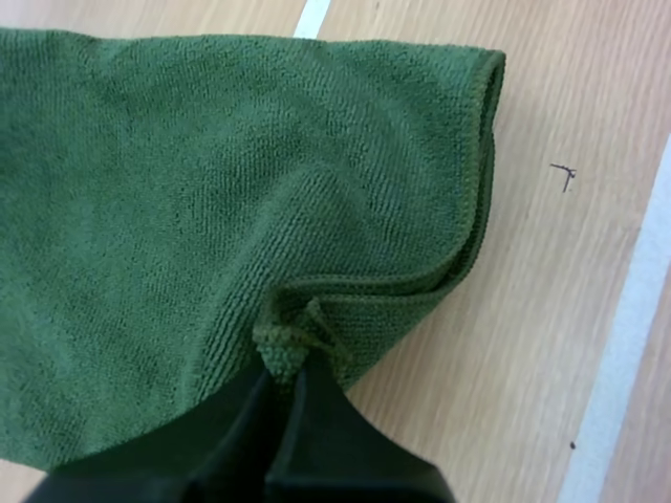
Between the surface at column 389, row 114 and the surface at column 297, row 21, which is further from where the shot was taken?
The surface at column 297, row 21.
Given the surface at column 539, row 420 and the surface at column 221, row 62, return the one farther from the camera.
The surface at column 221, row 62.
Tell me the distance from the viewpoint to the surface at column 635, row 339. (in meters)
Approx. 0.145 m.
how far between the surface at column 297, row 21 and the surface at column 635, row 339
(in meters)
Approx. 0.199 m.
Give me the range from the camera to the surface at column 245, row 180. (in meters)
Approx. 0.158 m.
